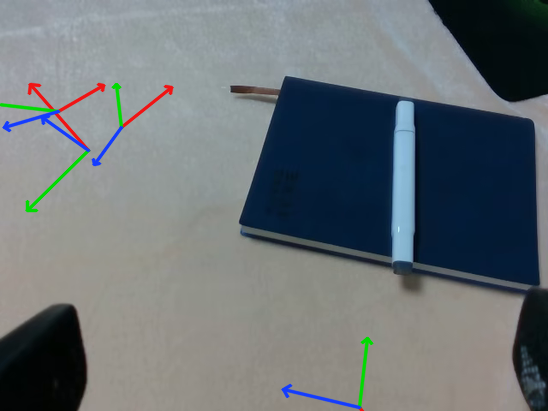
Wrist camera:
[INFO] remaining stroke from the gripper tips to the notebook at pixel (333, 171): 10.7 inches
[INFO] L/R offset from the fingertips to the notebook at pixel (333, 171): 1.6 inches to the right
